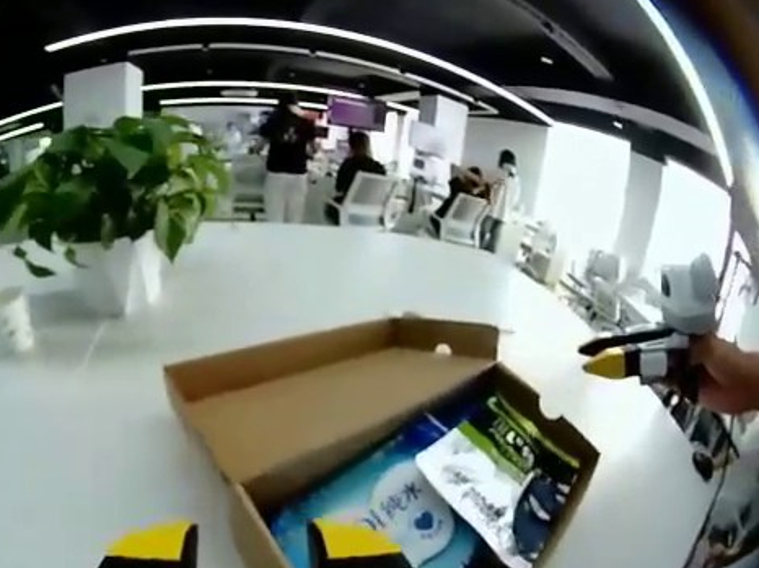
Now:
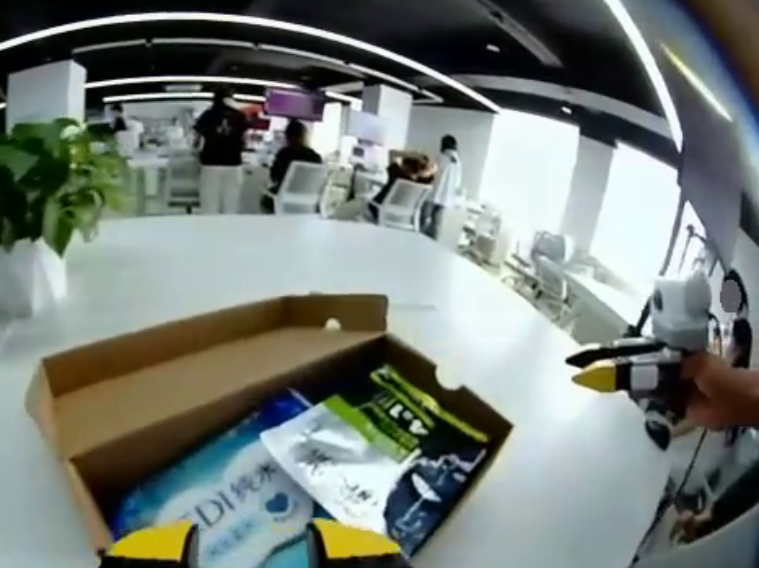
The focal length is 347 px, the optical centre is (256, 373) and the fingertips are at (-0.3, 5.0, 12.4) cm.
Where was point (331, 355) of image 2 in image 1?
[458, 382]
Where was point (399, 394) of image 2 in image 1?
[510, 421]
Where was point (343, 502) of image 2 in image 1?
[484, 520]
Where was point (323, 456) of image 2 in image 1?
[465, 478]
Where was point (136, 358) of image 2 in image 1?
[258, 371]
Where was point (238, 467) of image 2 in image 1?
[387, 487]
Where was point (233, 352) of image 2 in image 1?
[354, 372]
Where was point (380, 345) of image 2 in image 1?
[492, 374]
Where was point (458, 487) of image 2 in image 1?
[559, 508]
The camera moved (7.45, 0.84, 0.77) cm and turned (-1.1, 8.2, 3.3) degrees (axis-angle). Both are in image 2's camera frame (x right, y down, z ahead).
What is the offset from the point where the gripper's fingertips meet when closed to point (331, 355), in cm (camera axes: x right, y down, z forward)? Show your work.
Match in image 1: (458, 382)
Lens distortion: too large to triangulate
Depth ≈ 27.8 cm
Right of the camera = (x - centre x) × depth / focal length = (331 - 256) × 27.8 / 347 = 6.0 cm
Down from the camera = (y - centre y) × depth / focal length = (355 - 373) × 27.8 / 347 = -1.4 cm
From the fingertips = (right, down, depth) - fingertips = (6.0, -1.4, 27.8) - (-0.3, 5.0, 12.4) = (6.3, -6.4, 15.4) cm
Would the fingertips close on that exact spot? no
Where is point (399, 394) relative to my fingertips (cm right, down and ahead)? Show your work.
Match in image 1: (510, 421)
Lens distortion: too large to triangulate
Depth ≈ 27.3 cm
Right of the camera ≈ 12.0 cm
Down from the camera ≈ 1.8 cm
From the fingertips = (right, down, depth) - fingertips = (12.0, 1.8, 27.3) - (-0.3, 5.0, 12.4) = (12.3, -3.2, 14.9) cm
Would the fingertips close on that exact spot? no
